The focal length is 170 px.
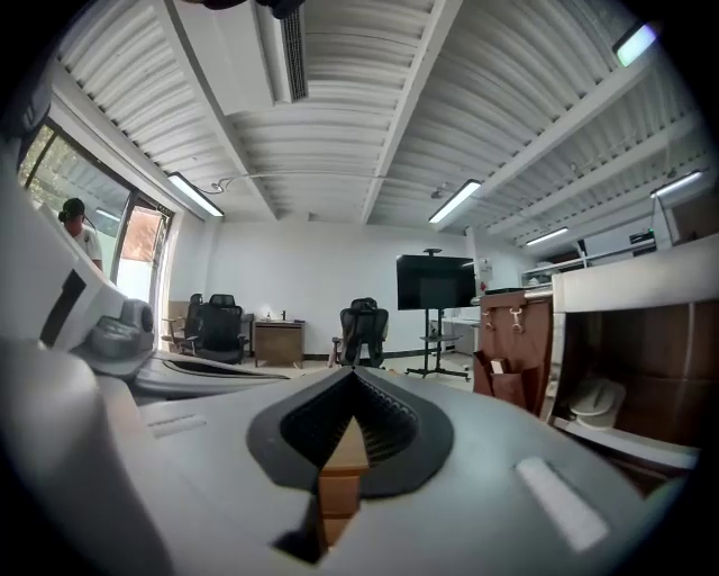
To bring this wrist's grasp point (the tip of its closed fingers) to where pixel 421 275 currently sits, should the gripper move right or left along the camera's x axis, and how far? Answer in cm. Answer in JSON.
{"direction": "right", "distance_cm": 84.8}

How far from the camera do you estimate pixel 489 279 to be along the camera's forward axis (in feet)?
10.907

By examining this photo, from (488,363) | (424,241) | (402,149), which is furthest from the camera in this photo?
(424,241)

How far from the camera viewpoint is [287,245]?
303.3 cm

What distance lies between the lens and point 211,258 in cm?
272.2

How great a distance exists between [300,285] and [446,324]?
277.9 centimetres

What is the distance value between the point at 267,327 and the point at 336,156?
2667mm

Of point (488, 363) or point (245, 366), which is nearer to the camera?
point (488, 363)

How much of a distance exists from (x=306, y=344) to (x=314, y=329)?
31.0 cm

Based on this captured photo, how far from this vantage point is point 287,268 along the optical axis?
9.719 ft

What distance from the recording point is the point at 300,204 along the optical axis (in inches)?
114.43

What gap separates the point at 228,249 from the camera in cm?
282.8

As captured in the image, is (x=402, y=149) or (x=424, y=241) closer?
(x=402, y=149)

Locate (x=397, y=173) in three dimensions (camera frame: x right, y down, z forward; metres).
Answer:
(0.593, -1.589, 2.184)

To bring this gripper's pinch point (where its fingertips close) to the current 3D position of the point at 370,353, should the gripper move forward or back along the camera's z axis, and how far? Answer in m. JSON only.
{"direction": "forward", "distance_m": 1.585}

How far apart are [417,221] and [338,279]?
6.882ft

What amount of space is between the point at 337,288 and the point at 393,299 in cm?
107.5

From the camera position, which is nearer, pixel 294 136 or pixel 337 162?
pixel 294 136

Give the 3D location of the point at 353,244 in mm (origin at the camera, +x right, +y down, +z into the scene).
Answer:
(-60, -742, 3228)

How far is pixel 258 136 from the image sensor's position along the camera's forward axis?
1437 millimetres

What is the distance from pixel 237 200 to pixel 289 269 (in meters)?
1.600

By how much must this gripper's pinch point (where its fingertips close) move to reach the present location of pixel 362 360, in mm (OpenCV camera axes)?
(68, 751, 1556)

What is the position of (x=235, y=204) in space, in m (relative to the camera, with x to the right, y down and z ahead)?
(-2.253, -1.467, 2.596)

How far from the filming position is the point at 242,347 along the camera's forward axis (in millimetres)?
1687

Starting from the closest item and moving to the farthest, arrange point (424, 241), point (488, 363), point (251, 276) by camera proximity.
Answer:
point (488, 363) → point (251, 276) → point (424, 241)

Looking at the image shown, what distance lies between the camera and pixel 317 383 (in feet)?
0.268

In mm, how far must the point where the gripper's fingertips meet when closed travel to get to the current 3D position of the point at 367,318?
1706
